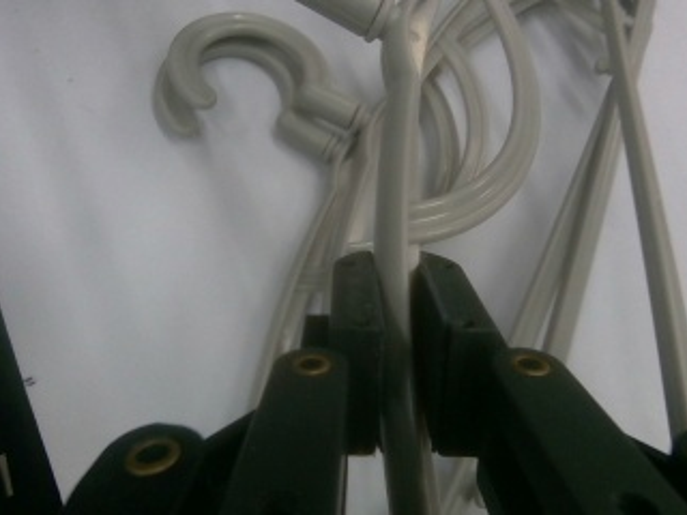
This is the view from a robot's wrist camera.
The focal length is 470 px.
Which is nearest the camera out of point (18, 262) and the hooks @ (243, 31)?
The closer one is point (18, 262).
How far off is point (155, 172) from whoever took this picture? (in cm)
Estimated at 18.7 centimeters.
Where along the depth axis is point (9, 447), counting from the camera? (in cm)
17.5 centimeters, roughly.
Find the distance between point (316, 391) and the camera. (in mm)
Maybe 63 millimeters.
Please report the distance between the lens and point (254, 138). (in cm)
Roughly 20.0 centimeters.
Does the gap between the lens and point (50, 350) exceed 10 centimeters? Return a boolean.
True
